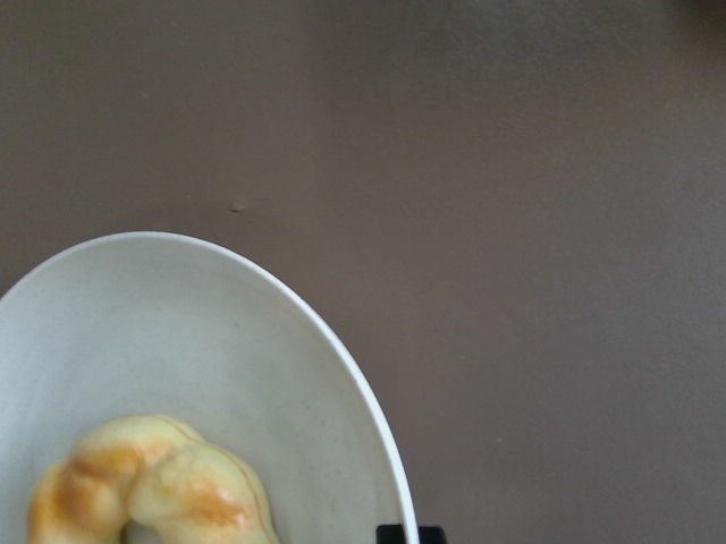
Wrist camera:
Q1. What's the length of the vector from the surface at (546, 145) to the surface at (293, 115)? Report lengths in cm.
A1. 8.9

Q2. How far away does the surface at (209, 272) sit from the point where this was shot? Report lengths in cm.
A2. 17.8

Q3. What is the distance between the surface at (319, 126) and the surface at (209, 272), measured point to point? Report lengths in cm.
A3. 6.5

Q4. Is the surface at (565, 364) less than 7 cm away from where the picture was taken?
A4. No

